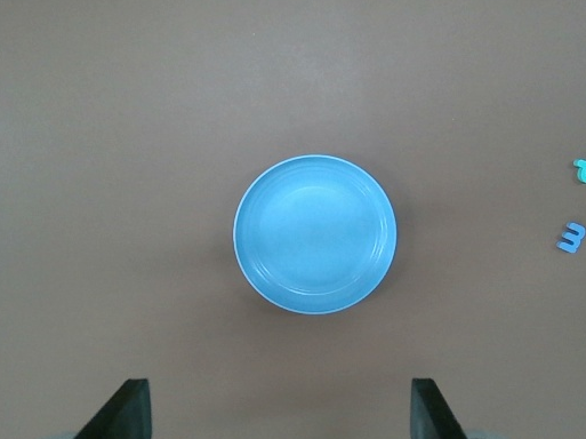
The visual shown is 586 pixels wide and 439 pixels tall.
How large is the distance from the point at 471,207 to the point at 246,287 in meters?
0.304

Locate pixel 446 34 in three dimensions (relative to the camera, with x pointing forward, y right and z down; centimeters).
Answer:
(51.8, 18.2, -22.0)

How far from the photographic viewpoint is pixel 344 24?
518mm

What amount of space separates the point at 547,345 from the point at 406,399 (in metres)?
0.205

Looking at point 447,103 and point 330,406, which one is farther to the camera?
point 330,406

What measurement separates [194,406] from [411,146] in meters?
0.445

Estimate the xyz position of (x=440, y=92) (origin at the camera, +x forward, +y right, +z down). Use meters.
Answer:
(0.529, 0.179, -0.154)

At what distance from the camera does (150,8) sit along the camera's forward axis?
0.518m

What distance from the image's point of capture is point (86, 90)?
1.753 ft

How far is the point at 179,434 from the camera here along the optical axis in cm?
60.8

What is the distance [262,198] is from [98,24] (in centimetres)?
27.7

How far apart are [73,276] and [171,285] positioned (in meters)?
0.125

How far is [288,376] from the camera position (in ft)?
1.940

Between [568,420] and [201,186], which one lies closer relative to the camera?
[201,186]

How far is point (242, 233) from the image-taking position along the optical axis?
21.32 inches

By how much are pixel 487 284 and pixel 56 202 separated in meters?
0.557

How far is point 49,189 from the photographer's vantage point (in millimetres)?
554

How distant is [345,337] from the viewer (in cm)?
58.1

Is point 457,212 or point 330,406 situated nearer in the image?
point 457,212

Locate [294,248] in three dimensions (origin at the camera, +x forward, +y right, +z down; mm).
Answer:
(558, 2, 37)

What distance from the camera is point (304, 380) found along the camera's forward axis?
59.2 centimetres
